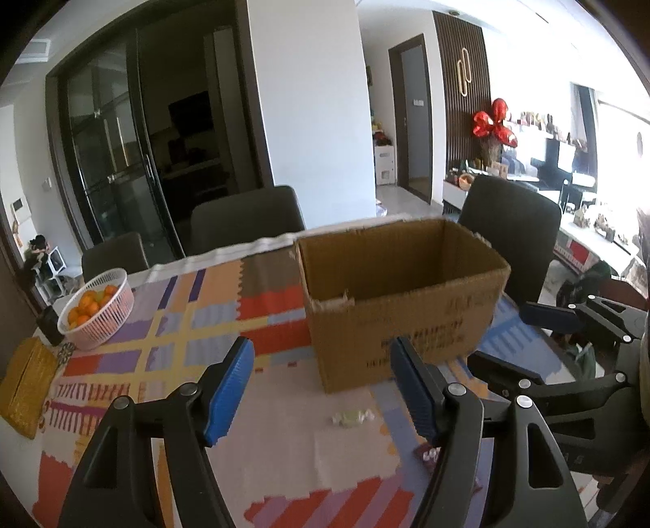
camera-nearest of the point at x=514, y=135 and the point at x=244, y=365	The point at x=244, y=365.
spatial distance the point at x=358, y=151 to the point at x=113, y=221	175.0 cm.
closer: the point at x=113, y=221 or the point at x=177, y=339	The point at x=177, y=339.
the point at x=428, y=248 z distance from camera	36.2 cm.
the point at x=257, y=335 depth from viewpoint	39.9 cm.
